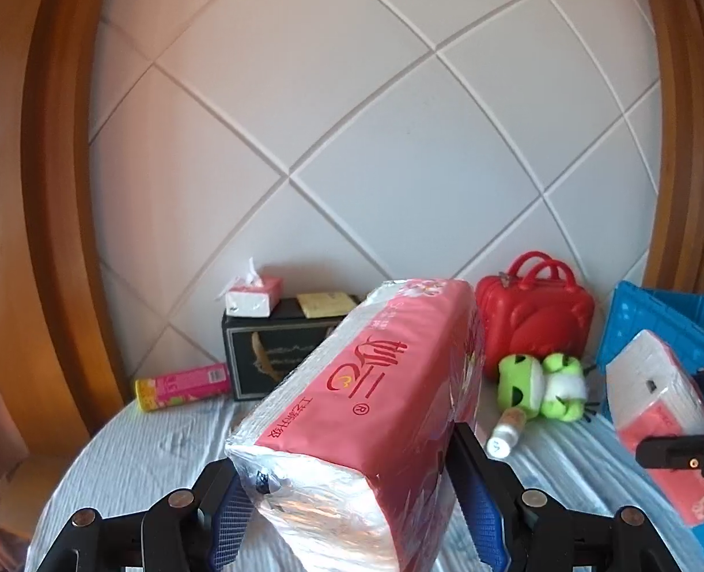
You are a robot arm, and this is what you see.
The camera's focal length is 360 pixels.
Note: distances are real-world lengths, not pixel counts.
pixel [481, 178] distance from pixel [434, 57]: 29.6 centimeters
pixel [481, 178] depth estimate: 74.6 centimeters
depth at pixel [434, 57]: 64.6 centimeters
